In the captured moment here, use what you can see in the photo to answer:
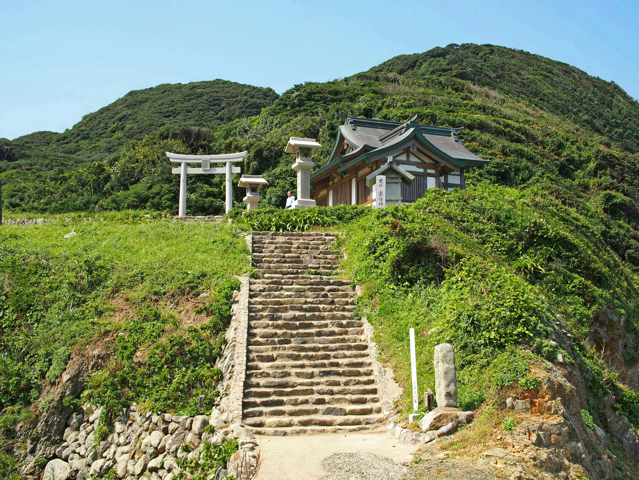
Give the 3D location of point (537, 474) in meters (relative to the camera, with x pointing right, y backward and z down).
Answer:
(2.91, -6.16, 3.14)

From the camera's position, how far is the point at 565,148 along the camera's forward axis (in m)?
44.7

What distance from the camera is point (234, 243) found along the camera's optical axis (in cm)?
1605

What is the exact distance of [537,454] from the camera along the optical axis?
21.6 ft

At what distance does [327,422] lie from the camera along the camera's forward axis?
9.09m

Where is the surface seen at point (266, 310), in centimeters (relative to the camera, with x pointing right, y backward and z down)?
(-141, -1225, 186)

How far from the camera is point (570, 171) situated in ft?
139

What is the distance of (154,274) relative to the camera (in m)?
13.5

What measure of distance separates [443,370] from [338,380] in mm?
2974

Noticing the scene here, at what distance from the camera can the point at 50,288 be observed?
42.6 ft

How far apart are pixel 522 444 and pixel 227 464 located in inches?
173

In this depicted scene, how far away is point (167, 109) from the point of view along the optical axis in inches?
2886

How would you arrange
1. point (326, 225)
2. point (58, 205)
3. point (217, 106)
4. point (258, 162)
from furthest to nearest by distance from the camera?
point (217, 106) > point (258, 162) > point (58, 205) > point (326, 225)

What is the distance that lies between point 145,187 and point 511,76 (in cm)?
6472

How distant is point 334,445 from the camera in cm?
802

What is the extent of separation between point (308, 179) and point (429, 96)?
114ft

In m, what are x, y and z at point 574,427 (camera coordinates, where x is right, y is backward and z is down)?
(4.32, -7.81, 3.18)

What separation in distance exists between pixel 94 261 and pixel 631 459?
589 inches

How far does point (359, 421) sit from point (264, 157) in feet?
112

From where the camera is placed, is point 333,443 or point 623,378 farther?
point 623,378

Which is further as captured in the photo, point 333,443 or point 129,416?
point 129,416

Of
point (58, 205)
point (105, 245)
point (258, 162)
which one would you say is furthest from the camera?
point (258, 162)

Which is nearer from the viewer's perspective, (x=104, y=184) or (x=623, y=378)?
(x=623, y=378)
